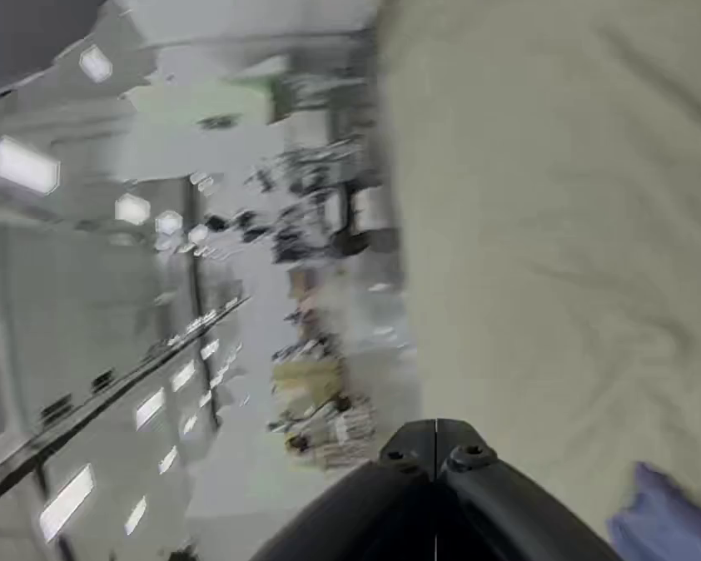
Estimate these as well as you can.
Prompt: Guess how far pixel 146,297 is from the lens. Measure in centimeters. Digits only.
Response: 773.6

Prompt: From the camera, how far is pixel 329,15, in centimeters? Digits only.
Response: 309.6

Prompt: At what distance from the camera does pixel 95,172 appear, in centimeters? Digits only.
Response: 590.2

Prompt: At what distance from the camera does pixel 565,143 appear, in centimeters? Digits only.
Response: 42.7

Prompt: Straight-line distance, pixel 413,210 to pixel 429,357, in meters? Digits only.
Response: 0.345

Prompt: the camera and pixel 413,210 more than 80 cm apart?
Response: Yes.

